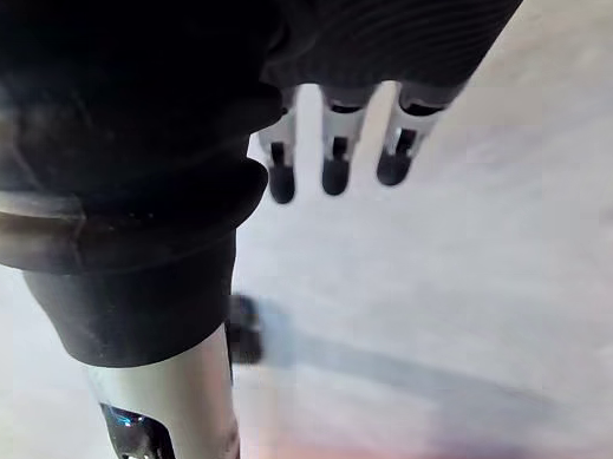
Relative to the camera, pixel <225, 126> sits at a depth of 5.7cm.
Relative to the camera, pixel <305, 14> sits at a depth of 6.3cm.
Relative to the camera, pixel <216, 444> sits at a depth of 8.0cm.
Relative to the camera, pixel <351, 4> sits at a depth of 6.5cm.
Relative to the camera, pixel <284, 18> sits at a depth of 6.1cm.
